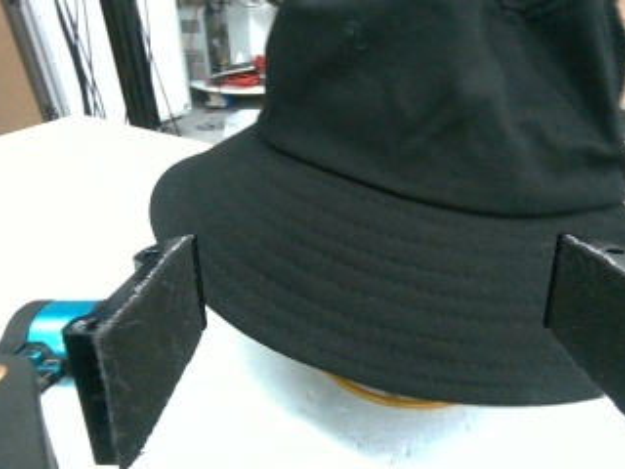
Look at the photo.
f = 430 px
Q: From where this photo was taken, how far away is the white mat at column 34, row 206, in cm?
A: Around 47.3 cm.
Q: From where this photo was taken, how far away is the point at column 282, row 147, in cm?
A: Around 19.0 cm.
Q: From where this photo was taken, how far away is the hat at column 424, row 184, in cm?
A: Around 16.1 cm.
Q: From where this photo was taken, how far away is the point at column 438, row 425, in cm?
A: Around 24.5 cm.
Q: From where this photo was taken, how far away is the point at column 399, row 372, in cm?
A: Around 14.4 cm.
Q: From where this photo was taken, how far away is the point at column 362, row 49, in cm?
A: Around 15.8 cm.
